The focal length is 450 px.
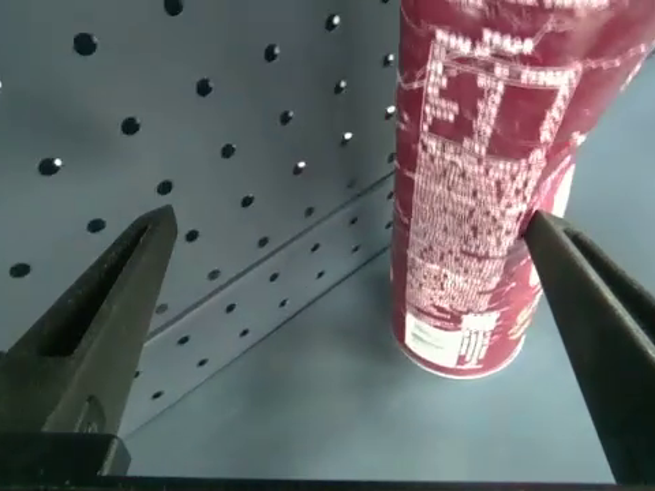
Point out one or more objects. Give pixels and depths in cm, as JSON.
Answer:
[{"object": "back can", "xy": [493, 205], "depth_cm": 12.5}]

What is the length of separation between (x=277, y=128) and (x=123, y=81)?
0.186 ft

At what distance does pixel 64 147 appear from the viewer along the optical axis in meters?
0.124

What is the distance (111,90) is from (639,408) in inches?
5.68

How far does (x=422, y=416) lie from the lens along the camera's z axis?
0.663ft

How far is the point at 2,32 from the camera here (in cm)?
10.1

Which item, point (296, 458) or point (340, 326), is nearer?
point (296, 458)

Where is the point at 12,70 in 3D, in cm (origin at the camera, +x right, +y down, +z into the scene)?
(-7.7, -4.3, 10.6)

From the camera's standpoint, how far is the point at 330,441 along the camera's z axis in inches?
7.77

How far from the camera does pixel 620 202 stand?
280 mm

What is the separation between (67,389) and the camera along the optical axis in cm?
7.2

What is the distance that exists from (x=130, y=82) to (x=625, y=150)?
12.65 inches

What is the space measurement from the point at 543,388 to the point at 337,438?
98mm

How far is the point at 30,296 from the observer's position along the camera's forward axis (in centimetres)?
14.4

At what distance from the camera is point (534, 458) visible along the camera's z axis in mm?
188

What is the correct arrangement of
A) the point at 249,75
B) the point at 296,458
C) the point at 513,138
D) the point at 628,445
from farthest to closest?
the point at 296,458 → the point at 249,75 → the point at 513,138 → the point at 628,445

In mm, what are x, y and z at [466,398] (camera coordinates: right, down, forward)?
(64, 71, 206)

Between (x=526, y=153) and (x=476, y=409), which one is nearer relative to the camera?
(x=526, y=153)
